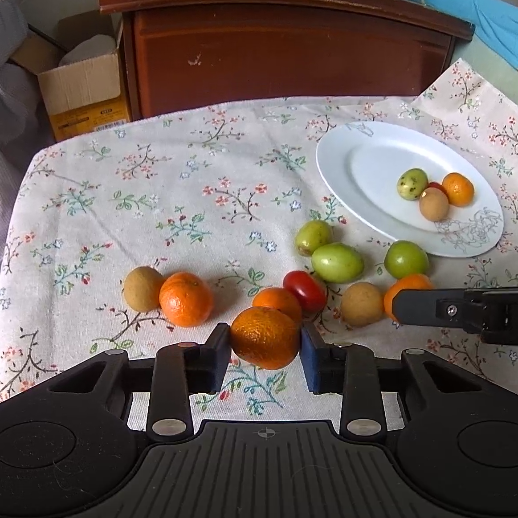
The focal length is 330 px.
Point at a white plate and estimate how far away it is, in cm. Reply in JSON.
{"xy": [361, 160], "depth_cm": 32.1}
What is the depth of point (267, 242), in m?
0.246
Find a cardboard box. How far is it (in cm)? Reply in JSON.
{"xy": [84, 96], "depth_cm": 39.1}
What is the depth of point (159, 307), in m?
0.201
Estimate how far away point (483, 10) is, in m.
0.312
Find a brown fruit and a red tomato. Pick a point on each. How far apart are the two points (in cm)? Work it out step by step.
Brown fruit: at (141, 285), depth: about 18.6 cm
Red tomato: at (300, 283), depth: about 20.5 cm
Gap in the image plane: about 9.4 cm
Depth gap = 20.5 - 18.6 = 1.9 cm
Distance = sqrt(gap in the image plane^2 + depth gap^2) = sqrt(9.4^2 + 1.9^2) = 9.6 cm
